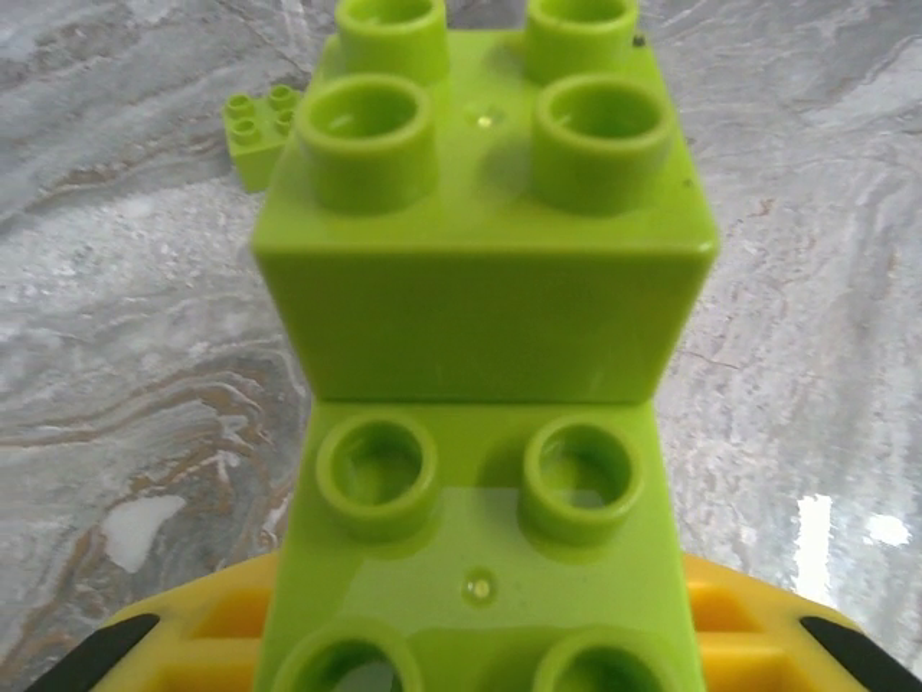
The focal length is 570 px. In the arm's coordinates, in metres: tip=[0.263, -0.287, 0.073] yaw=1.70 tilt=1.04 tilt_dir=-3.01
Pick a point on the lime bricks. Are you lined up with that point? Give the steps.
Lime bricks: at (483, 289)
Going straight down, the gripper lands at: (475, 559)
Offset right in the picture ≈ 0.002 m
Offset up in the picture ≈ 0.006 m
Picture right, in the arm's axes = (cos(yaw), sin(yaw)) = (cos(1.70), sin(1.70)) = (-0.129, 0.992)
Picture up, in the arm's axes = (-sin(yaw), cos(yaw)) = (-0.992, -0.129)
Move = offset right · picture right + offset up · picture up = 0.002 · (-0.129, 0.992) + 0.006 · (-0.992, -0.129) = (-0.006, 0.001) m
New position = tip + move = (0.263, -0.287) + (-0.006, 0.001) = (0.257, -0.286) m
Length of the move = √((-0.006)² + 0.001²) = 0.006 m
Lined up (within 0.02 m)? 0.006 < 0.02, so yes
